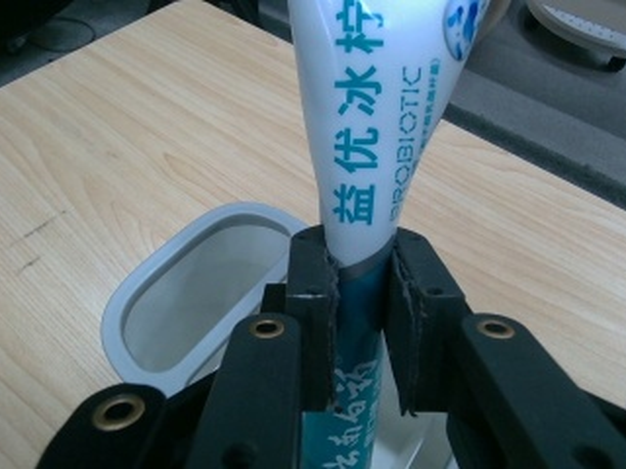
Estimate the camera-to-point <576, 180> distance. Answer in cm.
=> 116.3 centimeters
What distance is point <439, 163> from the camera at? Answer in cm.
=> 33.7 centimeters
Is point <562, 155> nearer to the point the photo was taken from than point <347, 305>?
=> Nope
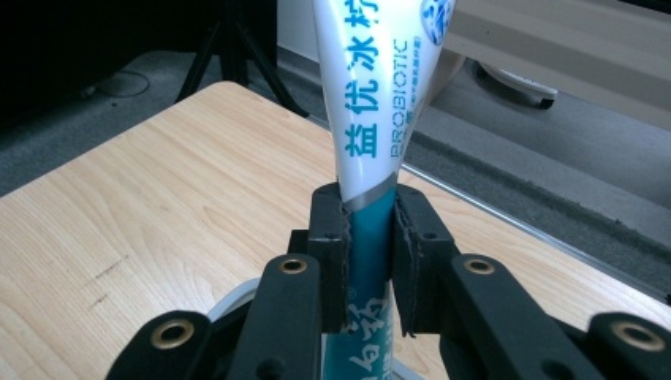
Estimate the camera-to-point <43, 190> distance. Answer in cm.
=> 34.3 centimeters
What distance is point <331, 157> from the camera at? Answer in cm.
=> 41.0 centimeters
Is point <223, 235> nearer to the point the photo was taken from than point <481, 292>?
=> Nope
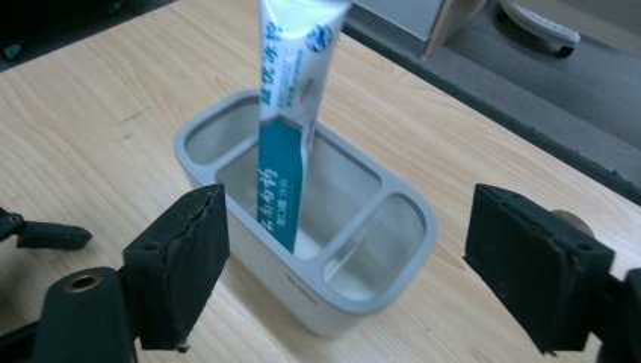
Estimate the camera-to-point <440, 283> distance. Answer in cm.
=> 27.2 centimeters
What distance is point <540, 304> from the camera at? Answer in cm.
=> 6.9 centimeters
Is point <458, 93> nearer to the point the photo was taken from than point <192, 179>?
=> Nope
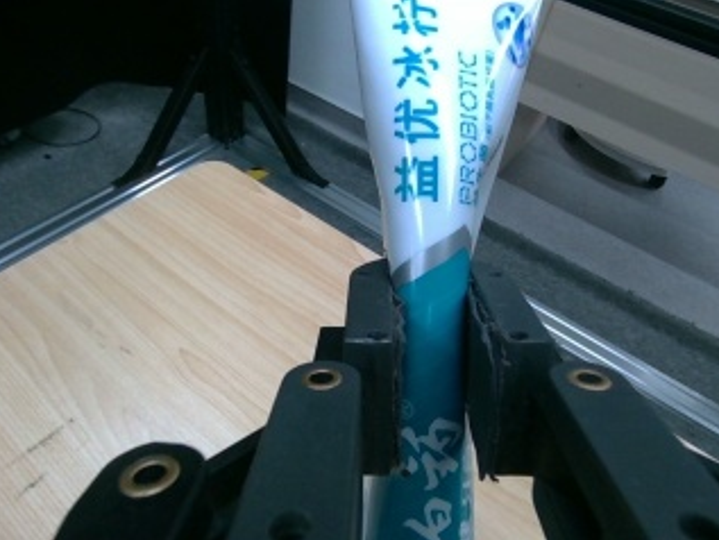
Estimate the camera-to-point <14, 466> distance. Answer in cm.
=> 30.7 centimeters
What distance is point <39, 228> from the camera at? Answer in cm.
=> 118.8 centimeters
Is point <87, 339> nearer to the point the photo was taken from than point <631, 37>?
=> Yep
